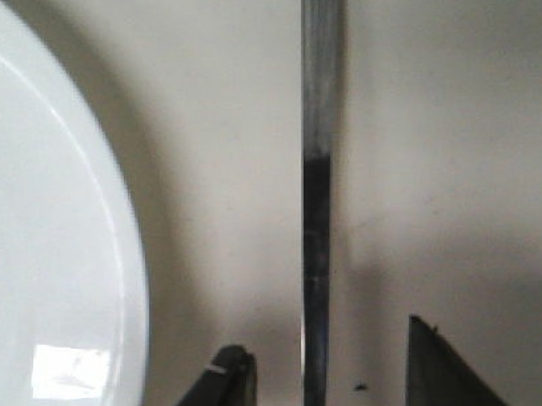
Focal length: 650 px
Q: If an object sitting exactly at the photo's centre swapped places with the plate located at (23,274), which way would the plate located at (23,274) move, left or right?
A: right
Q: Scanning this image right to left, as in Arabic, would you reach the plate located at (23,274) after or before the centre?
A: after
